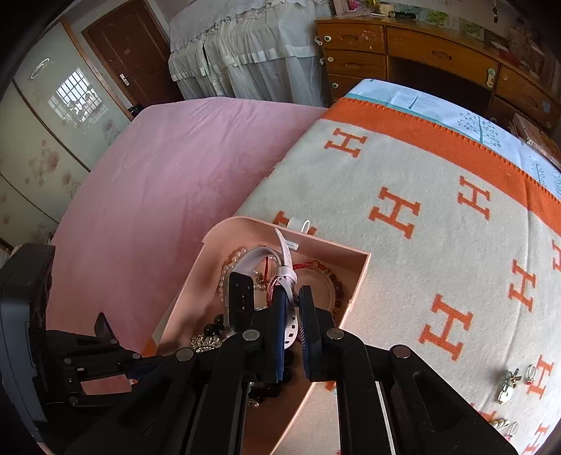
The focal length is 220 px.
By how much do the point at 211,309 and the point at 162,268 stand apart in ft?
0.976

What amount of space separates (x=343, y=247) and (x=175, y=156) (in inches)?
26.82

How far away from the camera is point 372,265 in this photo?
17.7 centimetres

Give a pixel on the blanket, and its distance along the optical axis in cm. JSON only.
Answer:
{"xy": [420, 182], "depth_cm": 19.8}

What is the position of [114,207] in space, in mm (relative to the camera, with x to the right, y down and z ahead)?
(-676, -126, 615)

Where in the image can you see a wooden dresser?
(403, 52)

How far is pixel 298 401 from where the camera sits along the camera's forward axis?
138mm

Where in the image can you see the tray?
(357, 280)

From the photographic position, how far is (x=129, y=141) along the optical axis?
911 mm

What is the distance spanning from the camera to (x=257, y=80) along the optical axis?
3.557 ft

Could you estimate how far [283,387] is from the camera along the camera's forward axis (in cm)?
14.6

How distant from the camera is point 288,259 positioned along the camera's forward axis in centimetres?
12.8

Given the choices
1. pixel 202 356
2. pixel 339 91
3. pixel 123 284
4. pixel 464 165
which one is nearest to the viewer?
pixel 202 356

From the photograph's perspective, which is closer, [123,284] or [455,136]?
[455,136]

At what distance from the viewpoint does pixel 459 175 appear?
18.7 cm

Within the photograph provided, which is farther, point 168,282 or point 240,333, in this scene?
point 168,282

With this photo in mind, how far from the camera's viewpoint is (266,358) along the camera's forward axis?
2.73 inches

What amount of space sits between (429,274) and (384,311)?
0.174ft

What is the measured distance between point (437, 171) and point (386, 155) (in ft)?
0.214

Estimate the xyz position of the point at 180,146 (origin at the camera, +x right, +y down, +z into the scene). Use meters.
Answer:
(-0.376, -0.323, 0.618)
